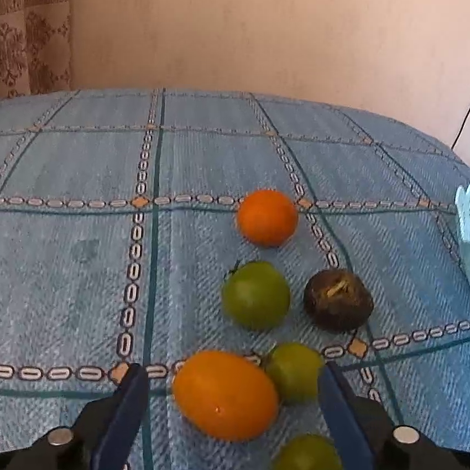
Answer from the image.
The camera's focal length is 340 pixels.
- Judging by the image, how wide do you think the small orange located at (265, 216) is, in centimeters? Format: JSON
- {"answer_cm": 3.7}
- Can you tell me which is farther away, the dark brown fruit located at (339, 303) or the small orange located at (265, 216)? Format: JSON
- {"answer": "small orange"}
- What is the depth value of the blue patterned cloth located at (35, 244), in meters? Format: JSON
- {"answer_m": 0.190}
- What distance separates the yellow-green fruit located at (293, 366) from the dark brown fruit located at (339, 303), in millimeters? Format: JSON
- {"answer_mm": 50}
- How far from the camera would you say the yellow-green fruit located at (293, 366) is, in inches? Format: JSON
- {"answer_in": 5.7}
